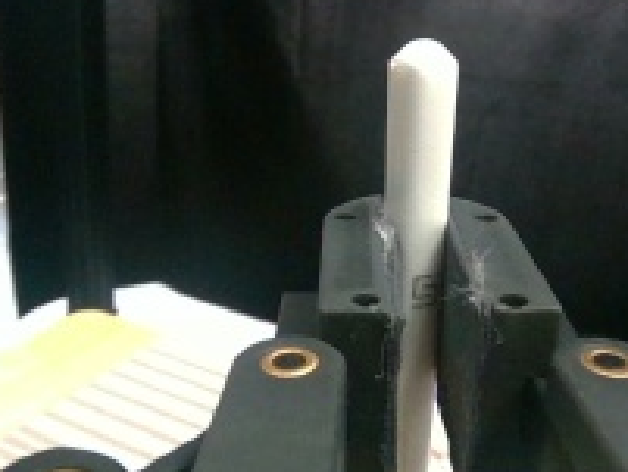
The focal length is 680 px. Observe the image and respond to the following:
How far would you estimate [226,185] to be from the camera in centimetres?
152.5

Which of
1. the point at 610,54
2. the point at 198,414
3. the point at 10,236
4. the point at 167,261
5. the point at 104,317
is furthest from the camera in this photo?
the point at 167,261

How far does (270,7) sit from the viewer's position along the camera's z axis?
1.344 m

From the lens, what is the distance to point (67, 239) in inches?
59.60

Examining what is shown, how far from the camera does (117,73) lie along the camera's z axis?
1481 millimetres

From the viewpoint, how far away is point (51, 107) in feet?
4.589

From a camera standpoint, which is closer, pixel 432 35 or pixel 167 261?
pixel 432 35

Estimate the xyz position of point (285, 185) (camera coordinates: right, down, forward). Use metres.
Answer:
(-0.058, -0.106, 1.451)

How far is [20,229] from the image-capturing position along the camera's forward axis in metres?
1.482

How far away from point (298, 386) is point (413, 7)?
4.065 ft

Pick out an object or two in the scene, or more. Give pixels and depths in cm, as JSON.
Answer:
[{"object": "stick", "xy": [417, 220], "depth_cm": 9.8}]

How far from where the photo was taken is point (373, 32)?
1268 mm

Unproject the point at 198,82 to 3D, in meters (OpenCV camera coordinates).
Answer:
(-0.248, -0.331, 1.481)

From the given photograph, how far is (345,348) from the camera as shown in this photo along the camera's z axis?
80 millimetres

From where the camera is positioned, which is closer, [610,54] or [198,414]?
[198,414]

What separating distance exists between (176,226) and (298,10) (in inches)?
23.32

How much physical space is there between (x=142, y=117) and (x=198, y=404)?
43.94 inches

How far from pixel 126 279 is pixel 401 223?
5.278 ft
